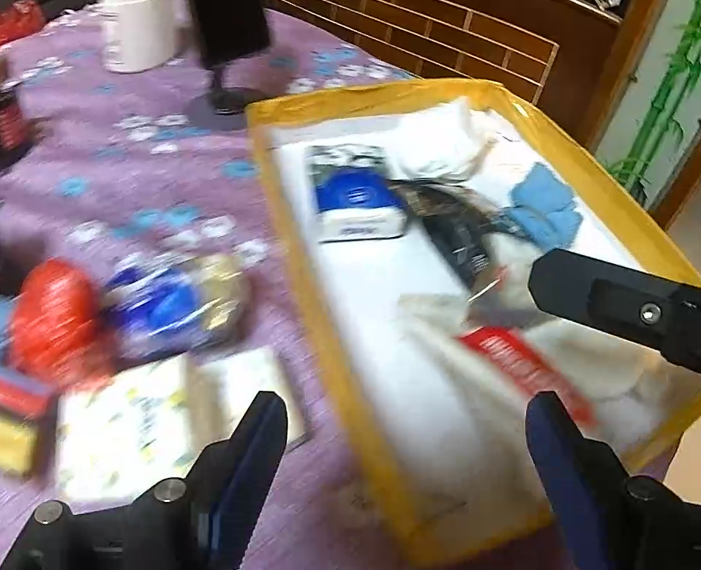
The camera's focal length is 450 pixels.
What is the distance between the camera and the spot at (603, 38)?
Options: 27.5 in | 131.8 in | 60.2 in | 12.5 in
27.5 in
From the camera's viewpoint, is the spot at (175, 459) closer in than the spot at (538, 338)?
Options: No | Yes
Yes
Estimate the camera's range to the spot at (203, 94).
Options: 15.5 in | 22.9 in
15.5 in
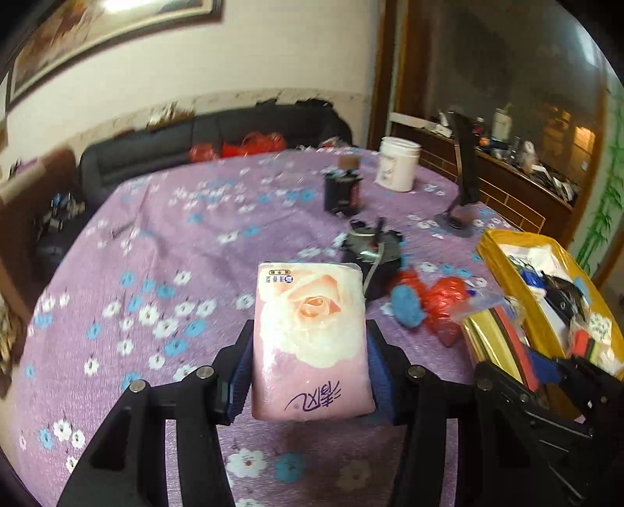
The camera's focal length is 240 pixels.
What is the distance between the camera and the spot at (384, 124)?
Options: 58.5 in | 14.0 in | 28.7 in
58.5 in
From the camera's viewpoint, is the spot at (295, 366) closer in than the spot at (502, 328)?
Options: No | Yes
Yes
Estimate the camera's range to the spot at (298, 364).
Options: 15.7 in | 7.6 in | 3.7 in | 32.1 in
3.7 in
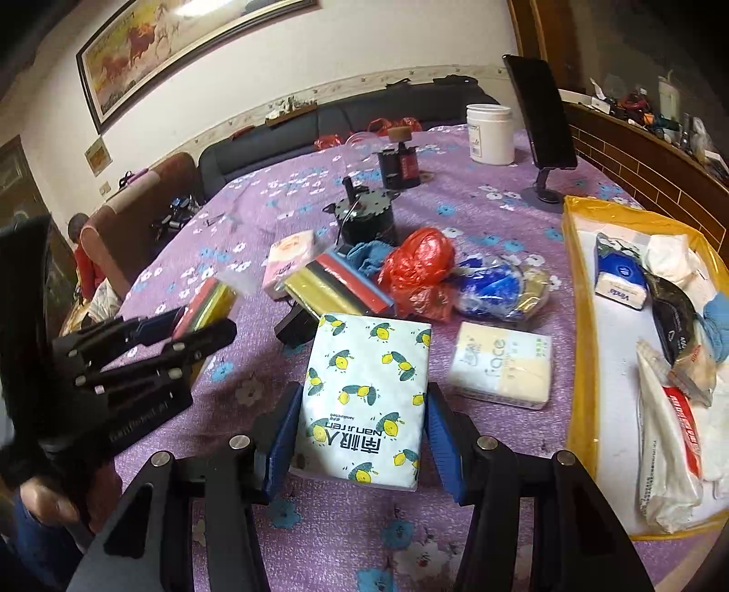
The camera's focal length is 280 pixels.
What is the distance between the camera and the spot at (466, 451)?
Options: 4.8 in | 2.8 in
2.8 in
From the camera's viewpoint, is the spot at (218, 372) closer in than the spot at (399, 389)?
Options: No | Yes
No
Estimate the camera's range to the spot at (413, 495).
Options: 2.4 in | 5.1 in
5.1 in
